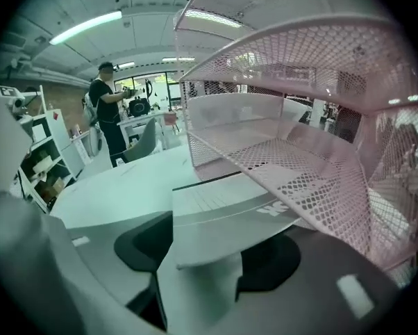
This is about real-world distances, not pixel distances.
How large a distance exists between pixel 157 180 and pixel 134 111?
4.626ft

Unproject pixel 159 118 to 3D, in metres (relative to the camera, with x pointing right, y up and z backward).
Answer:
(-0.615, 0.614, -1.143)

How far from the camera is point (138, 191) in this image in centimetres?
16.9

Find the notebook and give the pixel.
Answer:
(225, 210)

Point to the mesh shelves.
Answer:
[295, 162]

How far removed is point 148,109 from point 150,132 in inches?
30.26

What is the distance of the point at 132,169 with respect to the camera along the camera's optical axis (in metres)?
0.221

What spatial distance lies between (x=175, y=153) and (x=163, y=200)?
153 mm

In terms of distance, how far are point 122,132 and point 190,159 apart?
1.275 m

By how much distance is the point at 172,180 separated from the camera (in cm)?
19.1

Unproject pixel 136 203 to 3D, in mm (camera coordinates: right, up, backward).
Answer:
(-120, -61, -149)

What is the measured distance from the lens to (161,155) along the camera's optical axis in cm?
27.0

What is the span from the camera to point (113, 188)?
6.78 inches

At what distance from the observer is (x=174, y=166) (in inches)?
8.94

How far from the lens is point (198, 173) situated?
0.663ft

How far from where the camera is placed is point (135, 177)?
199mm
